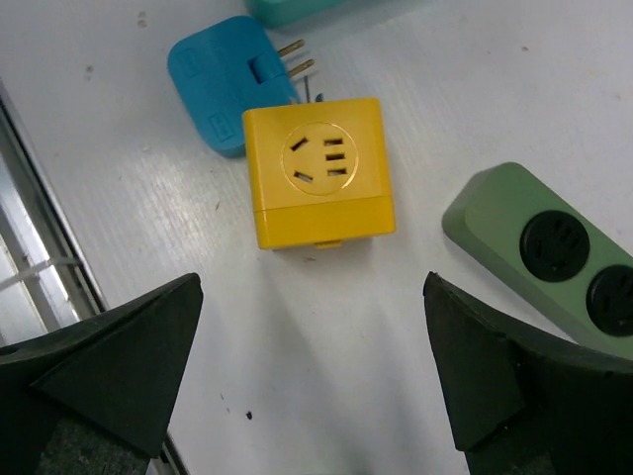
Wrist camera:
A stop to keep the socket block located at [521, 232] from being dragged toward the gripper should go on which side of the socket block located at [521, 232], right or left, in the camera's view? left
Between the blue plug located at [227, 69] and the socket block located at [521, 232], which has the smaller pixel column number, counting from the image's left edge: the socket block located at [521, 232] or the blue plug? the blue plug
